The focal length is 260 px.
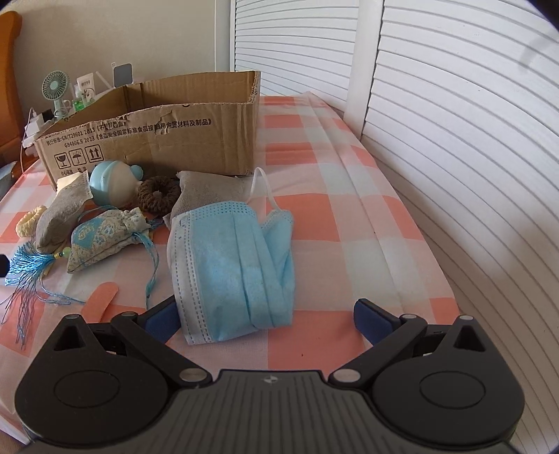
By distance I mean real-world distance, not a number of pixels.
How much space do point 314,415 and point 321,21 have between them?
0.610 metres

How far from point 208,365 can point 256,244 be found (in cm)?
7.3

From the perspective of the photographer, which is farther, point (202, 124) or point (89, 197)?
point (202, 124)

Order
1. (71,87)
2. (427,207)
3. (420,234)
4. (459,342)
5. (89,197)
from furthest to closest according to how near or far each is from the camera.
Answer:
(71,87)
(427,207)
(420,234)
(89,197)
(459,342)

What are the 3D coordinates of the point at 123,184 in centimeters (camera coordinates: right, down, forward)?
(-12.8, -4.8, 19.7)

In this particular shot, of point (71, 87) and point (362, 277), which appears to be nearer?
point (362, 277)

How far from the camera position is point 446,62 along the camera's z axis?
202mm

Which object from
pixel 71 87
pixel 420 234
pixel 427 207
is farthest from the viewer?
pixel 71 87

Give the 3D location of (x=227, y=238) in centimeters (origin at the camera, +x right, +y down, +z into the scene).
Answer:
(-2.4, -0.1, 14.6)

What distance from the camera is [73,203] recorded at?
0.167 metres

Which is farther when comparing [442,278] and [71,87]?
[71,87]

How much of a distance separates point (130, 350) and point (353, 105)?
17.59 inches

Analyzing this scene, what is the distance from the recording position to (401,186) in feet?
1.166

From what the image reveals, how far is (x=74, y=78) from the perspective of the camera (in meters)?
0.633

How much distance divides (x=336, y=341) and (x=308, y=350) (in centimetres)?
1.7

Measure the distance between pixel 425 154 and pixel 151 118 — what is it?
1.083ft

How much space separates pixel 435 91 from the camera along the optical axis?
23.7cm

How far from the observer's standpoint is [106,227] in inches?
6.54

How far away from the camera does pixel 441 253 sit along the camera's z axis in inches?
12.39

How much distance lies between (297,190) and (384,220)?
0.270 ft

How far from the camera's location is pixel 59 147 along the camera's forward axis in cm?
19.7

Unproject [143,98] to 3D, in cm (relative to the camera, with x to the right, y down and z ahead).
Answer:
(-23.2, -25.8, 38.3)

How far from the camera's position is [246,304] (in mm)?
125
